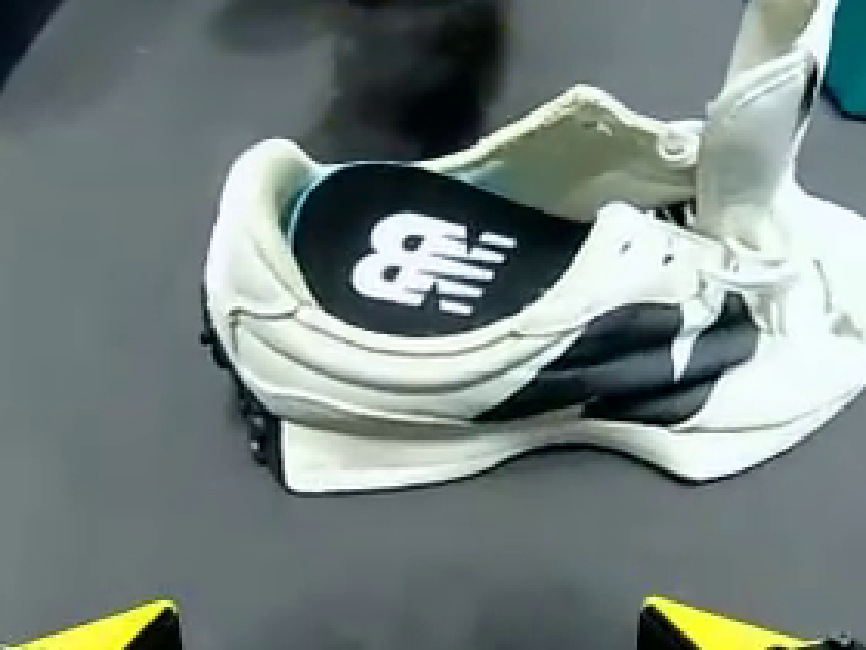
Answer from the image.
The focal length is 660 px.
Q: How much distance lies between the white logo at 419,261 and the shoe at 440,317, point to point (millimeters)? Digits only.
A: 20
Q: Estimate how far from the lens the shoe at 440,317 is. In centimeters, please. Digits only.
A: 20
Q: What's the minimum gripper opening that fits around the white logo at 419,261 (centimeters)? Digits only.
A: 4
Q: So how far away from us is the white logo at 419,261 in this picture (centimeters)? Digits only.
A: 20
